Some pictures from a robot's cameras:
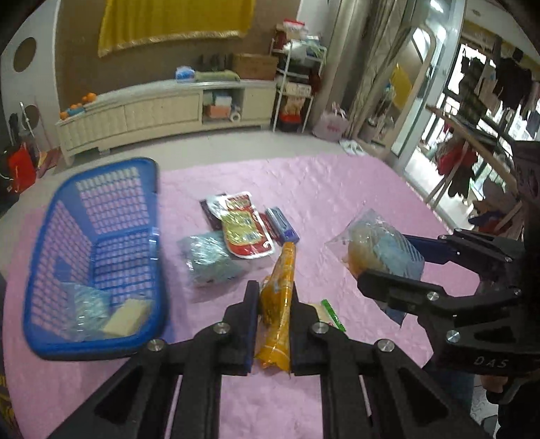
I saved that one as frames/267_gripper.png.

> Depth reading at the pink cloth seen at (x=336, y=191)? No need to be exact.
18 inches
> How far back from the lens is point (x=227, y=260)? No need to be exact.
11 inches
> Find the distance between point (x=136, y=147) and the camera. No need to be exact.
49 inches
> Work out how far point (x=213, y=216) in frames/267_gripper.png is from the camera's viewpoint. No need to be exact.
14 inches
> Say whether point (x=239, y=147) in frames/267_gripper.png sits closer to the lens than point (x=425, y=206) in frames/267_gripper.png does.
nope
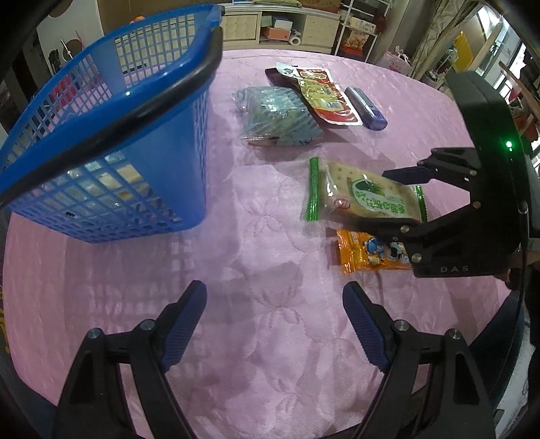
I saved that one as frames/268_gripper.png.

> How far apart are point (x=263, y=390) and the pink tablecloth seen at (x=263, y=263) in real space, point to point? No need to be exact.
3 inches
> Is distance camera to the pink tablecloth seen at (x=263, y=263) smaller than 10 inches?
yep
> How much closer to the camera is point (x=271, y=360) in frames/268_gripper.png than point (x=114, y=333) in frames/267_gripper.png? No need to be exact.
2 inches
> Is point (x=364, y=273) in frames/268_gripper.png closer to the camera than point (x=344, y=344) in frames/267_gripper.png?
nope
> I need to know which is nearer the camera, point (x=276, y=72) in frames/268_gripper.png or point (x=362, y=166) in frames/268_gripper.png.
point (x=362, y=166) in frames/268_gripper.png
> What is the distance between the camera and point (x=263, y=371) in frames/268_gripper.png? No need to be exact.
4 inches
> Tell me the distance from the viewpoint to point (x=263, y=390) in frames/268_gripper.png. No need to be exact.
4 inches
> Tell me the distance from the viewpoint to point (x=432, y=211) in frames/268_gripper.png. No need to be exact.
6 inches
